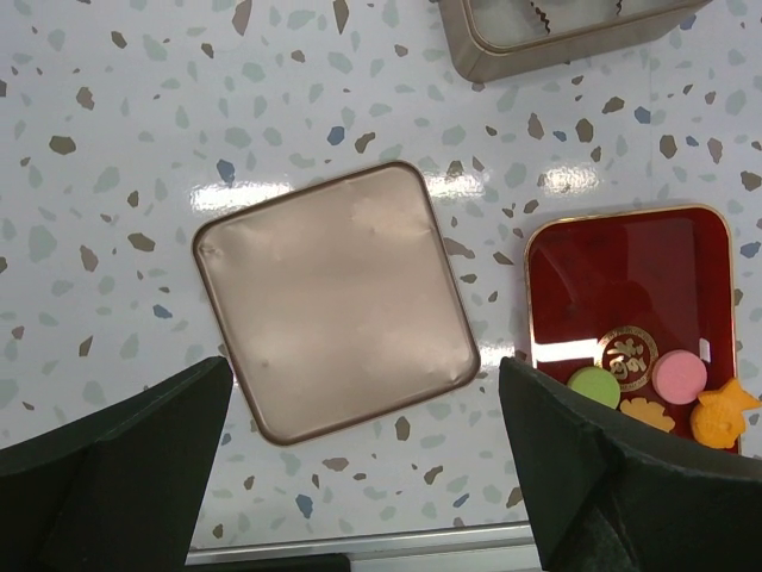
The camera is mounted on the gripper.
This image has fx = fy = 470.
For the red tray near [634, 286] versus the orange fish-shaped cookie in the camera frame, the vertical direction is up.
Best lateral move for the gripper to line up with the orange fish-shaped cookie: right.
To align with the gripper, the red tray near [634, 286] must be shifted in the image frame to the left.
